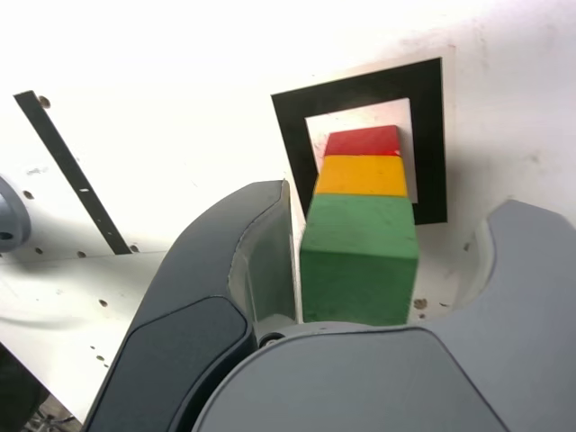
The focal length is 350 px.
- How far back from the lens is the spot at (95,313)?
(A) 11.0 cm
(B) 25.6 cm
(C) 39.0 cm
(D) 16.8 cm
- C
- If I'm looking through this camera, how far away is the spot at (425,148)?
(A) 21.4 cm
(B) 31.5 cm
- A
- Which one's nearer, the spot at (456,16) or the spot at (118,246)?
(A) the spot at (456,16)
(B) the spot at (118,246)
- A
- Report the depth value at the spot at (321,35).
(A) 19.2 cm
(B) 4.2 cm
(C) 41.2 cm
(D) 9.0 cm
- A
